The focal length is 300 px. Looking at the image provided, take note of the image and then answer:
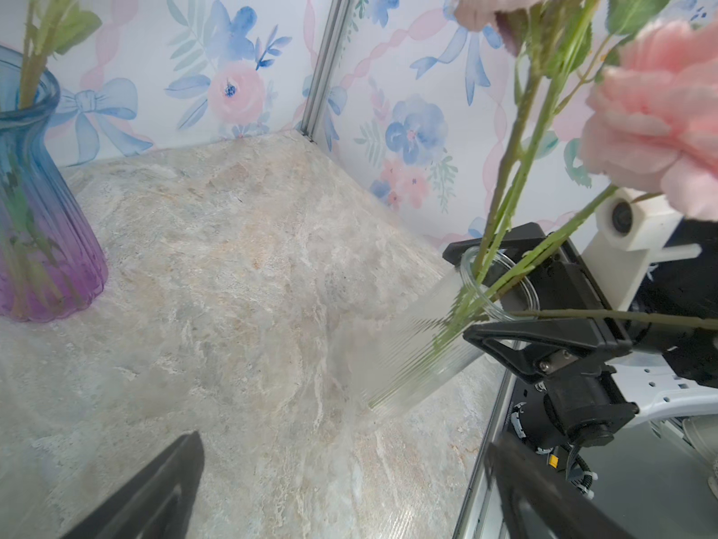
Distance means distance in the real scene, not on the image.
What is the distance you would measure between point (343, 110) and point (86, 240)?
25.91 inches

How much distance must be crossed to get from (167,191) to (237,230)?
0.130 metres

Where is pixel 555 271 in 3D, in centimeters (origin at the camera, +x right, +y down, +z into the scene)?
(15.2, 0.2, 24.1)

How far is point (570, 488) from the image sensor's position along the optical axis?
0.071 m

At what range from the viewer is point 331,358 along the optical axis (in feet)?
1.406

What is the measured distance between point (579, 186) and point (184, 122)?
76.3cm

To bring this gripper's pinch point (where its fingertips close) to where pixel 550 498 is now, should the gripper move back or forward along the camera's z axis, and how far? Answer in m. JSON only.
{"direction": "back", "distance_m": 0.024}

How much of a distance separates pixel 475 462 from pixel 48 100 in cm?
57.4

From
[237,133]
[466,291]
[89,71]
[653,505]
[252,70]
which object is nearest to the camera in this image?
[466,291]

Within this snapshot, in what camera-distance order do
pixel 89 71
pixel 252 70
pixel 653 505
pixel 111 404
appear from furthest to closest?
pixel 252 70 > pixel 653 505 > pixel 89 71 > pixel 111 404

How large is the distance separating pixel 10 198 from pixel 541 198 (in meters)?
0.767

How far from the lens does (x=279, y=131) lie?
762 millimetres

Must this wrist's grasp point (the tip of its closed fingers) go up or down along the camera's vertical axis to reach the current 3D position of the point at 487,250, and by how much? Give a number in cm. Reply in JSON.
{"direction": "up", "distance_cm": 6.6}

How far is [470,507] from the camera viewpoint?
37.9 cm

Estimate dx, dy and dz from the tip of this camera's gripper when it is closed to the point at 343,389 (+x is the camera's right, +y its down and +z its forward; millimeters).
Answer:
(-17, 100, 314)

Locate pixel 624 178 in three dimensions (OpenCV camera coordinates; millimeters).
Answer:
(113, -36, 134)

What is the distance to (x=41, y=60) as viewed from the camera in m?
0.214

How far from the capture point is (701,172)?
11.6 centimetres

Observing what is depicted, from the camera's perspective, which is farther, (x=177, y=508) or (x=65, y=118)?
(x=65, y=118)

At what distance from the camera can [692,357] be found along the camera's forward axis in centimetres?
26.3

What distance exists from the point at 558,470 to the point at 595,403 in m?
0.152

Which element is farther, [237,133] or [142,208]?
[237,133]

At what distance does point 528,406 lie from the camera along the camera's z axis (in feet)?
1.547

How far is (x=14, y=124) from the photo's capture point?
191mm

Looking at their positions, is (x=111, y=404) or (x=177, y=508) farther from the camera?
(x=111, y=404)

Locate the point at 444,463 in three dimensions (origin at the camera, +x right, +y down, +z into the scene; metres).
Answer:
(0.113, 0.242, 0.401)

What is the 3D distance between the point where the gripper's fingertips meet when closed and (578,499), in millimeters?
59
